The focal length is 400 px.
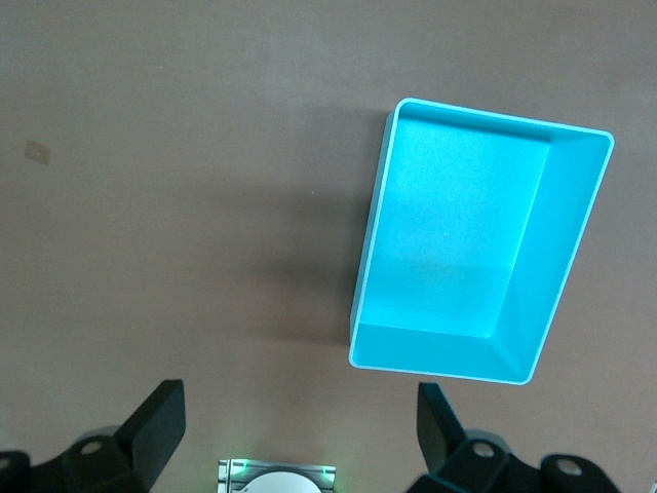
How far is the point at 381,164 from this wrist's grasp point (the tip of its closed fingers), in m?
0.356

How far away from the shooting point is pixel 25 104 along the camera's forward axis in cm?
48.2

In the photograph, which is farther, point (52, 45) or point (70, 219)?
point (70, 219)

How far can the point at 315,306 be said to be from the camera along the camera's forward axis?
0.578 m

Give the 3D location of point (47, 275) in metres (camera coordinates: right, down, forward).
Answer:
(-0.396, 0.039, 0.550)

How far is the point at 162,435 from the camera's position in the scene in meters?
0.130

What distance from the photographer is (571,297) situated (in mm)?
588

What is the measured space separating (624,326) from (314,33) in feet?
2.031

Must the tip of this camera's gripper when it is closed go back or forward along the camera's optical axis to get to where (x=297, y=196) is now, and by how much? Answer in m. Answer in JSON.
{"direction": "forward", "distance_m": 0.364}

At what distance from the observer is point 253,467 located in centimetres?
66.9

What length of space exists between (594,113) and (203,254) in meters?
0.548

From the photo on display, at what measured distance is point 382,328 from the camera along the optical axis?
0.587 meters

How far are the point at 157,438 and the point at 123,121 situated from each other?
0.471m

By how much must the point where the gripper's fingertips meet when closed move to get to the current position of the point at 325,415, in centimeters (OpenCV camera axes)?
(0.3, 21.0, 47.5)

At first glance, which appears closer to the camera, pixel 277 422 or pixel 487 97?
pixel 487 97

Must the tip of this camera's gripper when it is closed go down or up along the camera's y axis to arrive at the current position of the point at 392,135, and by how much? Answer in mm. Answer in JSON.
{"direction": "up", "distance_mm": 178}

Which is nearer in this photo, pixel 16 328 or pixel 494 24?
pixel 494 24

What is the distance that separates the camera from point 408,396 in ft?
2.077

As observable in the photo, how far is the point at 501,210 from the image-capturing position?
542mm

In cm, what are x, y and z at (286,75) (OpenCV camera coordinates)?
(-5.4, -21.0, 48.2)

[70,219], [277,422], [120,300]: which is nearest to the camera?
[70,219]

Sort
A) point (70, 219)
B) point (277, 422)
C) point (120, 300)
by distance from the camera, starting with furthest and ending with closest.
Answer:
point (277, 422) → point (120, 300) → point (70, 219)

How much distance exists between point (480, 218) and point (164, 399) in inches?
19.57

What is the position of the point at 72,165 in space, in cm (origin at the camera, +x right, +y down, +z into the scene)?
(-33.2, -10.6, 50.5)

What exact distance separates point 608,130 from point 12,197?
0.784m

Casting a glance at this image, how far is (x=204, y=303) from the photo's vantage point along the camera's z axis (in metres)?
0.571

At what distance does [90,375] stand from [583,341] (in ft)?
2.500
